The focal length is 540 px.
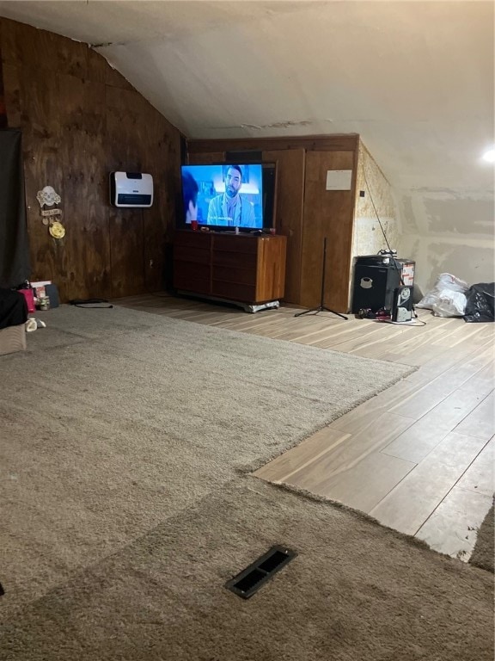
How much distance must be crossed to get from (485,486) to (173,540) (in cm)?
138

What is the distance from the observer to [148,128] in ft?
21.7

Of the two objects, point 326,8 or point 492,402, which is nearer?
point 492,402

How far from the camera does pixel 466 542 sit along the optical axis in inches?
77.7

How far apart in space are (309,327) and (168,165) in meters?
3.09

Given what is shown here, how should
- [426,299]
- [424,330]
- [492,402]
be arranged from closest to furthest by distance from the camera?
[492,402], [424,330], [426,299]

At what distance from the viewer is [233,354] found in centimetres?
425

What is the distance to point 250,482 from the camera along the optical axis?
2.35 metres

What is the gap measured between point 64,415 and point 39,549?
1189 millimetres

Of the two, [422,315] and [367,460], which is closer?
[367,460]

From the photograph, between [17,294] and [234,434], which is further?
[17,294]

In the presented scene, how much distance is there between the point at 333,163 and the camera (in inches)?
228

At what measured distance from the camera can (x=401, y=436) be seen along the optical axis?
2.84 metres

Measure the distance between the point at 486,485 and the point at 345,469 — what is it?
2.02 feet

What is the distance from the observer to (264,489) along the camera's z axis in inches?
90.5

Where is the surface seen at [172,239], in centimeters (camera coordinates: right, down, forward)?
(-99, -119, 715)

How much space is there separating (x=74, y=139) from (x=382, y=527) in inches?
210

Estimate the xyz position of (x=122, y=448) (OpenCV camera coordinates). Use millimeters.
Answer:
(-601, 568, 2619)

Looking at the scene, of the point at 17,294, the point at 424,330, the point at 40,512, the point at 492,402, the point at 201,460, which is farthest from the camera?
the point at 424,330

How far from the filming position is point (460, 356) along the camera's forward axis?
173 inches

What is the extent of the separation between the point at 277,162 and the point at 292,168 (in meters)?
0.20

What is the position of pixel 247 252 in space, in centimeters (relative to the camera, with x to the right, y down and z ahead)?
(0, -83, 582)

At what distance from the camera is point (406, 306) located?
567cm
